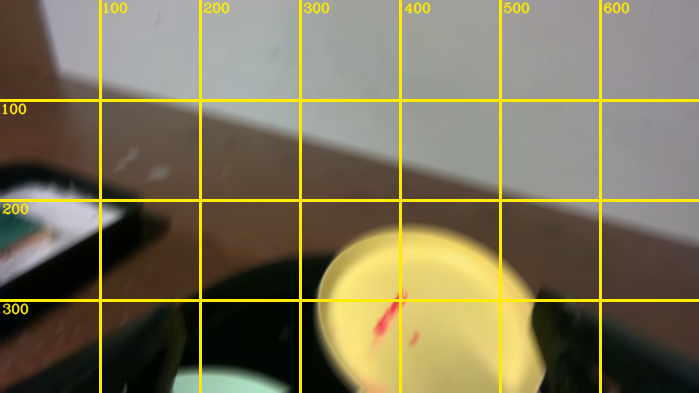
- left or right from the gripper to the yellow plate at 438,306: right
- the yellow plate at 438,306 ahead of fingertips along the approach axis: 0.17 meters
